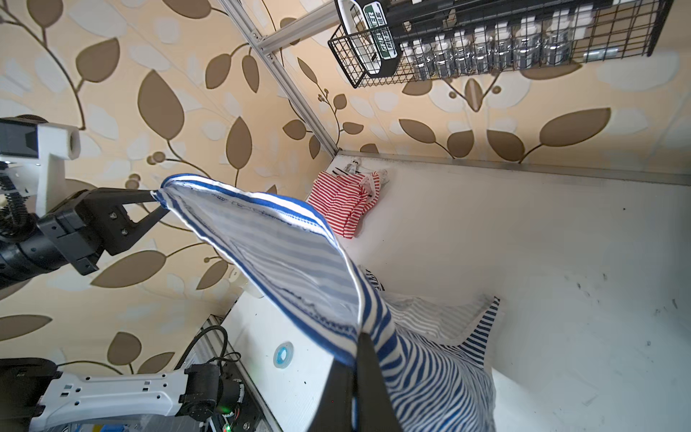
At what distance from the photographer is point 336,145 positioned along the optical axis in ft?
3.345

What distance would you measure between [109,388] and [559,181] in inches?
36.33

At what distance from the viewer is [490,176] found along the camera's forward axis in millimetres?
584

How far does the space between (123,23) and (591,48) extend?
86.5 centimetres

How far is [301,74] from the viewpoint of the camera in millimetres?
780

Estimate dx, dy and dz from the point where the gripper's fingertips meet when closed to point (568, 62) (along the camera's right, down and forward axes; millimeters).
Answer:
(226, -195, 158)

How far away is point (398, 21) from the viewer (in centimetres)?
31.7

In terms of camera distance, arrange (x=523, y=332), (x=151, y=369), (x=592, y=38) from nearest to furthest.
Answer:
(x=592, y=38)
(x=523, y=332)
(x=151, y=369)

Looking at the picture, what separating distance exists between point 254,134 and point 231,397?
695mm

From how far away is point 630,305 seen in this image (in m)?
0.352

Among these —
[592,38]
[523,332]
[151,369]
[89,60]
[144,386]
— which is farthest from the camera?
[151,369]

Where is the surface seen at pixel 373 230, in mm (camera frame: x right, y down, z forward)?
(59, 54, 674)

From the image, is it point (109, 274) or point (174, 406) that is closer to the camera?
point (174, 406)

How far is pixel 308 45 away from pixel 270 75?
0.217m

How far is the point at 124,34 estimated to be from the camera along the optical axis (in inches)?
22.10

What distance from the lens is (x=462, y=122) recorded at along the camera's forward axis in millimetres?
584

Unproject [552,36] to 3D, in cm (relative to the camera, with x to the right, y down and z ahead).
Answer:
(20.1, -16.4, 24.3)

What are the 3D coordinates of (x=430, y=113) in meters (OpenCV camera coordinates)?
(0.198, -0.228, 0.616)

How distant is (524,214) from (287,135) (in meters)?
0.769

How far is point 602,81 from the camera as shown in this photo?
0.381 metres

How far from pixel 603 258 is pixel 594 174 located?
18.1 cm

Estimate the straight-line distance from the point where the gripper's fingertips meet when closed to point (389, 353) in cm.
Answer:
1.8

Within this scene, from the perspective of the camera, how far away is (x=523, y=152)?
21.88 inches

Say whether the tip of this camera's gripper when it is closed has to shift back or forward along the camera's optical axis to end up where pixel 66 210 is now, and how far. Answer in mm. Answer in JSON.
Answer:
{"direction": "forward", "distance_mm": 144}

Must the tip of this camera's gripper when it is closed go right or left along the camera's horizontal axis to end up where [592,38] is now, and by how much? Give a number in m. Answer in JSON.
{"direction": "right", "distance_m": 0.229}

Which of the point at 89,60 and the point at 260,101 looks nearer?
the point at 89,60

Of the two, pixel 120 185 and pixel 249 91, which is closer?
pixel 120 185
